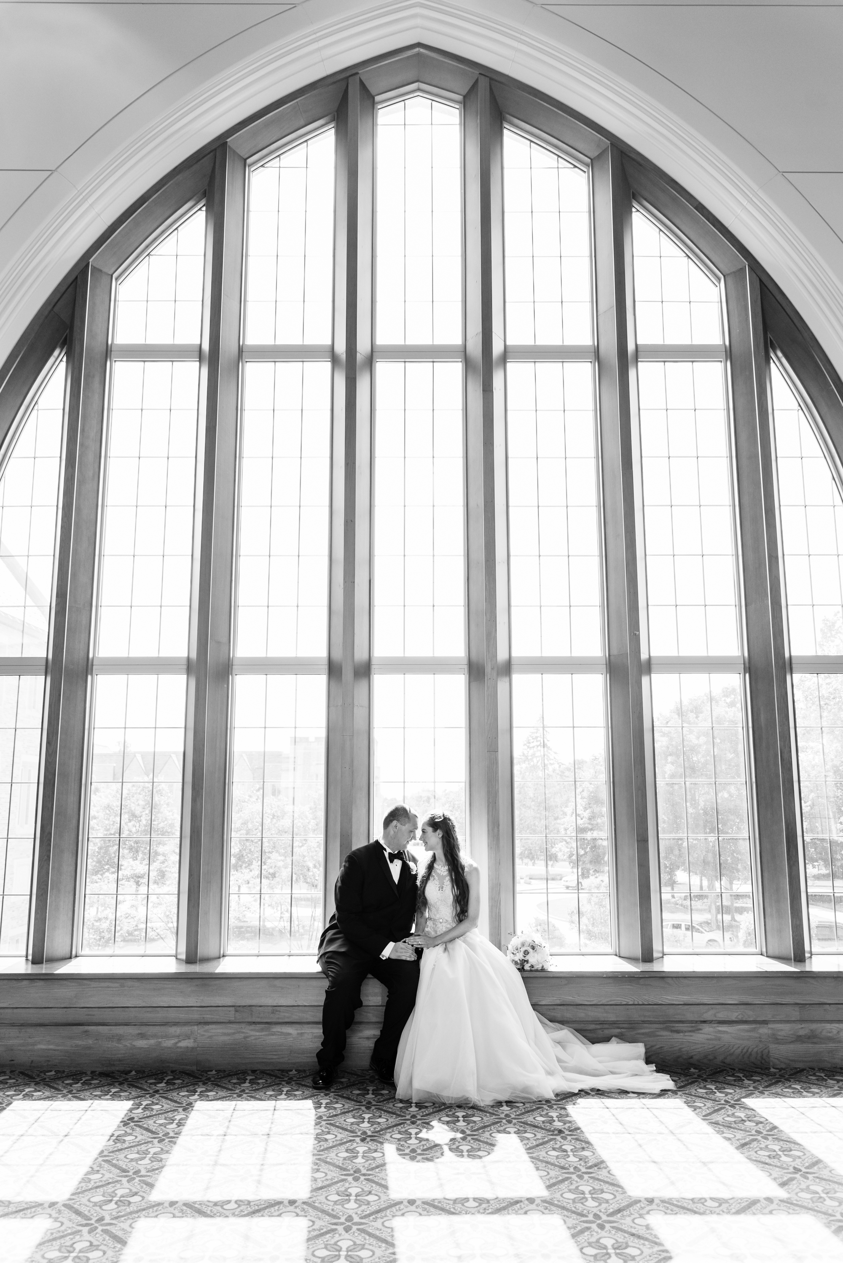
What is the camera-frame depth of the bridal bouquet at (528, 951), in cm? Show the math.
Edge pixels: (506, 954), (550, 954)
Physical size across the line of sight ≈ 26.9 cm
Size in the image = 550 - 506 = 44 px
Focal length ≈ 860 px
Depth = focal length · physical size / size in the image = 860 · 26.9 / 44 = 525.8 cm
